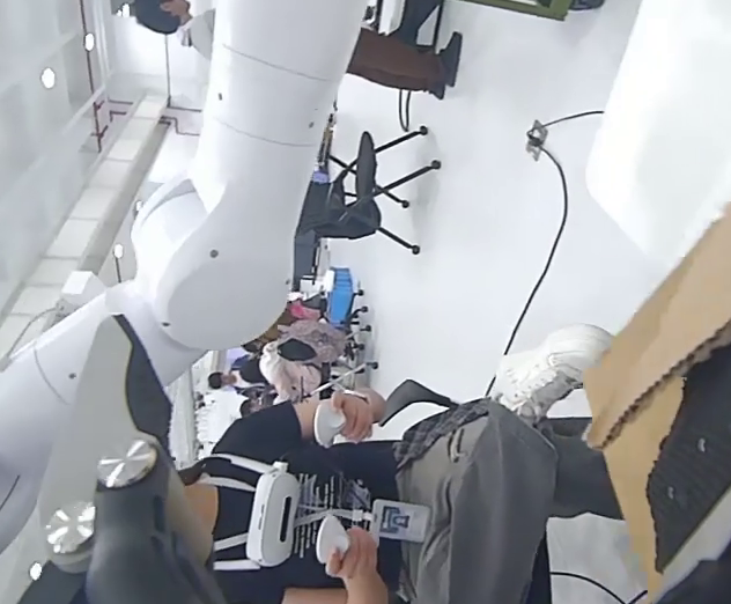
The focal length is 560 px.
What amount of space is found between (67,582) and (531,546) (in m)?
0.862

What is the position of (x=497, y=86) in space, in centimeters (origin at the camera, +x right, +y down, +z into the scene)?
(55.8, -93.8, 234.8)

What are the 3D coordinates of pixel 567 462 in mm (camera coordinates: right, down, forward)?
(304, 249, 826)

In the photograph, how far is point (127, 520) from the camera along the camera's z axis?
80mm

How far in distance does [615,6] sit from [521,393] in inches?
50.20

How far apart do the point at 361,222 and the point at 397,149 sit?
2.104 ft

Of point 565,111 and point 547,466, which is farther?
point 565,111

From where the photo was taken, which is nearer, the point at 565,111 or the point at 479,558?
the point at 479,558

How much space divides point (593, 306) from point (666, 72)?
124.2 centimetres

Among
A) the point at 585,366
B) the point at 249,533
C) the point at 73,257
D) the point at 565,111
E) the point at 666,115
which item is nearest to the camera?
the point at 666,115

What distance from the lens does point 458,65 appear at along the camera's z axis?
2.890 meters

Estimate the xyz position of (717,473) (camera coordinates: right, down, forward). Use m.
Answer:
(0.051, 0.025, 0.075)

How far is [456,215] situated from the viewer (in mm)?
2752

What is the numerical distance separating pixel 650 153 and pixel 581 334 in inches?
15.27

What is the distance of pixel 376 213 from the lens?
11.524 ft

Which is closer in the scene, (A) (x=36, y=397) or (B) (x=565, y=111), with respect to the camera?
(A) (x=36, y=397)

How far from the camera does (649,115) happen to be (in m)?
0.441

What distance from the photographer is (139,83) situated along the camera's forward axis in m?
6.333

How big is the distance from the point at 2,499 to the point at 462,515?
25.08 inches

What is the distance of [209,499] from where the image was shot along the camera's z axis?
3.559ft

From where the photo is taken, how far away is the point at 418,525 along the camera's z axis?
104.2 cm

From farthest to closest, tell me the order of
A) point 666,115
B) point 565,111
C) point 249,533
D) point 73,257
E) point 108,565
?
point 73,257 → point 565,111 → point 249,533 → point 666,115 → point 108,565

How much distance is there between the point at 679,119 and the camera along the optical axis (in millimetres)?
410
